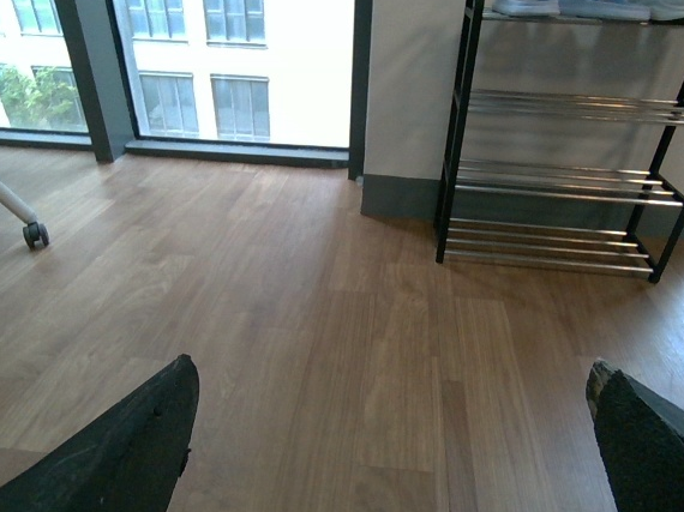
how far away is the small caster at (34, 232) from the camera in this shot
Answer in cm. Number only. 118.2
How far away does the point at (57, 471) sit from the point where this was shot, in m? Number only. 0.066
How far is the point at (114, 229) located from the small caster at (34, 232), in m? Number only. 0.182
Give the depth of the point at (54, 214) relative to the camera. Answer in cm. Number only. 135.7
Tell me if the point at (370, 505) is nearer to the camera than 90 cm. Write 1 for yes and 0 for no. 1
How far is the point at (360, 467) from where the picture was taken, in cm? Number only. 65.7
